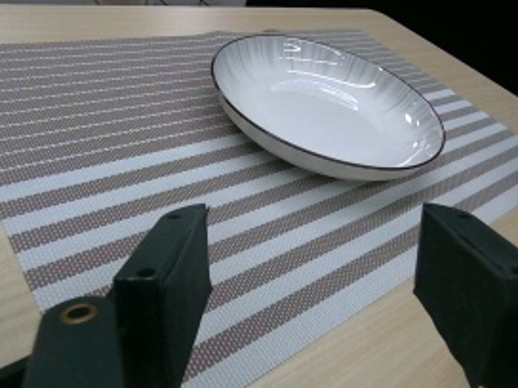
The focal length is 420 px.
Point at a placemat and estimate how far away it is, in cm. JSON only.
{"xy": [105, 141], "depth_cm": 25.7}
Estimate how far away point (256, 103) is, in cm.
32.4
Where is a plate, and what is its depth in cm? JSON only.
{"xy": [326, 109], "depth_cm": 35.2}
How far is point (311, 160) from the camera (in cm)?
25.2
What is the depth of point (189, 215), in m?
0.093
